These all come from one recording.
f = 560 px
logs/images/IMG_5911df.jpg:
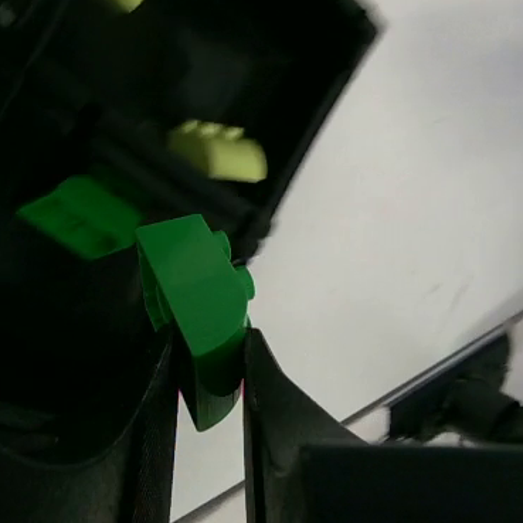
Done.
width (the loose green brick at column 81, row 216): 45 mm
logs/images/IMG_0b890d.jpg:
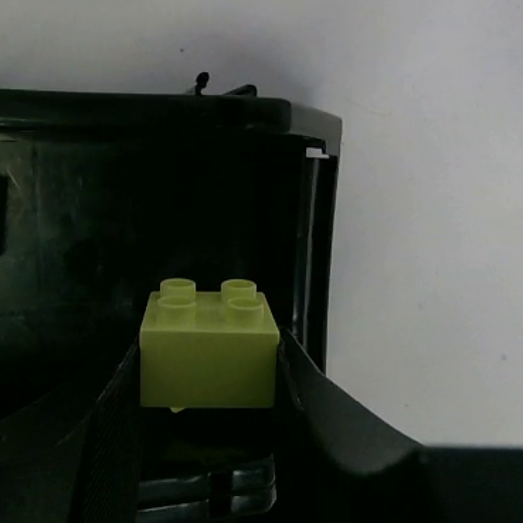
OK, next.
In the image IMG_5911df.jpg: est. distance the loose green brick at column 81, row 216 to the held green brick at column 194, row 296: 145 mm
